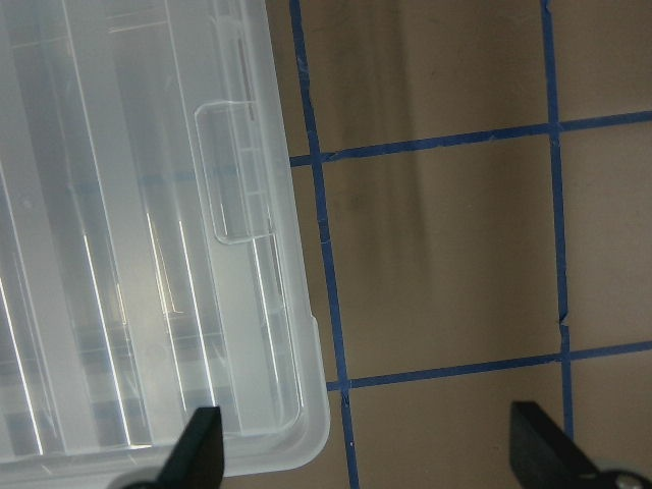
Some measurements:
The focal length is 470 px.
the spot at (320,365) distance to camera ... 350 mm
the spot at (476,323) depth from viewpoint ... 497 mm
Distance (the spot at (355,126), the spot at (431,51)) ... 102 mm
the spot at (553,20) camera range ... 452 mm
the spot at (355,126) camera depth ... 465 mm
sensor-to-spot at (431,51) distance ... 455 mm
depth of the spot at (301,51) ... 454 mm
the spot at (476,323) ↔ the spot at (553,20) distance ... 307 mm
